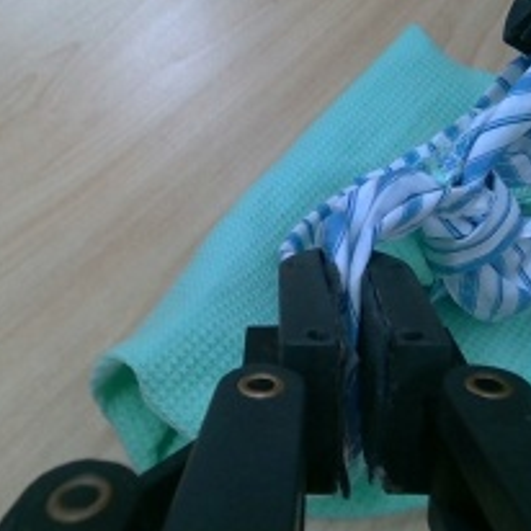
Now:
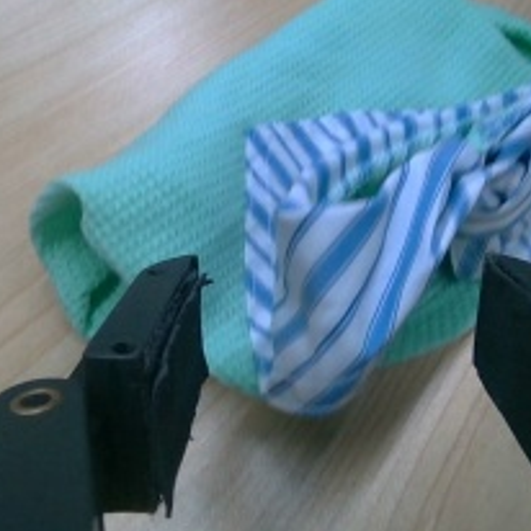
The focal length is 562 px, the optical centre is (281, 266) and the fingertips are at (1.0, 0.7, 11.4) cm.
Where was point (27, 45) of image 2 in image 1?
[67, 171]
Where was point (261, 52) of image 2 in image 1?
[283, 174]
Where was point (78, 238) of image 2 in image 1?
[137, 399]
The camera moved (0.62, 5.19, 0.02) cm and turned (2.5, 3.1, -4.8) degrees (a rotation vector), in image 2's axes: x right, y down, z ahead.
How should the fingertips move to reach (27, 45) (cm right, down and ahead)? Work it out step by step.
Match in image 1: (67, 171)
Lens distortion: small
Corrected for the turn = (67, 171) rotated by (-2.5, -3.1, 4.8) degrees = (41, 175)
Disparity in y = 175 − 45 = 130 px
Pixels from centre = 175 − 266 = -91 px
Depth = (focal length × move down − pixels from centre × move ahead) / disparity = (562 × 5.19 − (-91) × 0.02) / 130 = (2916.78 − (-1.82)) / 130 = 2918.6 / 130 = 22.5 cm
Right of the camera = (x − centre x) × depth / focal length = (27 − 281) × 22.5 / 562 = -10.2 cm
Down from the camera = (y − centre y) × depth / focal length = (45 − 266) × 22.5 / 562 = -8.8 cm
From the fingertips = (right, down, depth) − fingertips = (-10.2, -8.8, 22.5) − (1.0, 0.7, 11.4) = (-11.2, -9.5, 11.1) cm
Is that point where the fingertips would close? no
